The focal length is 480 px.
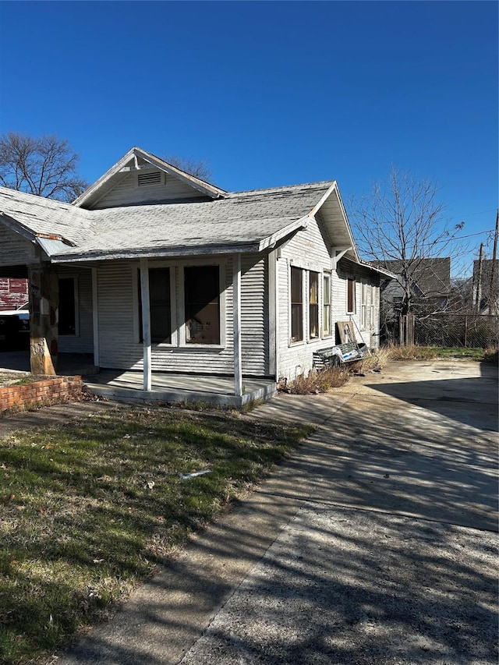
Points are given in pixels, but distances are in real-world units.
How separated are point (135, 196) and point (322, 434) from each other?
8170mm

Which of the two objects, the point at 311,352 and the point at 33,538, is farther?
the point at 311,352

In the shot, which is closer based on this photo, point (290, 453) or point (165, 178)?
point (290, 453)

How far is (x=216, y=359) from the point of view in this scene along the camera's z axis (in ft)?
32.4

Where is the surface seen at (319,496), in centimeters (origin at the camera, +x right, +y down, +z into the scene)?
(67, 157, 457)

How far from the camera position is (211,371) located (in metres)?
9.93

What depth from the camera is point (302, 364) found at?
11188mm

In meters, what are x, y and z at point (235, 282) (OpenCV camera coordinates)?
(-0.23, -0.82, 7.91)

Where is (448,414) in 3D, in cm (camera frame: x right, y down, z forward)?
(340, 140, 818)

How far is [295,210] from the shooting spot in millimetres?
9445

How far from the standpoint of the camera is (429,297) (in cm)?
2183

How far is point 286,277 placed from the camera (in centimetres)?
1012

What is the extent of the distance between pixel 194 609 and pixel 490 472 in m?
3.90

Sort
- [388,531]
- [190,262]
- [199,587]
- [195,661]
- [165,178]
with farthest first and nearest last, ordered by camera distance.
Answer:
[165,178], [190,262], [388,531], [199,587], [195,661]

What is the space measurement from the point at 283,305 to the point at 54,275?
456 centimetres

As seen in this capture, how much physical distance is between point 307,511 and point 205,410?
379 cm

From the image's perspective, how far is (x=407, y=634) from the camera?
8.60 ft

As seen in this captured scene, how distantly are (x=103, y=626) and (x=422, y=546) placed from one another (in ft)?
7.70

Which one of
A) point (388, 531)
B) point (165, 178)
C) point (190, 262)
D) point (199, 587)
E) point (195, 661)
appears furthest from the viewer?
point (165, 178)

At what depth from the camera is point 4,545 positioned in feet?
10.8

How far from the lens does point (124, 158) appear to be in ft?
38.0

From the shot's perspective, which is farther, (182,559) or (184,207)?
(184,207)

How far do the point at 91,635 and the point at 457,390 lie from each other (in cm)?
967
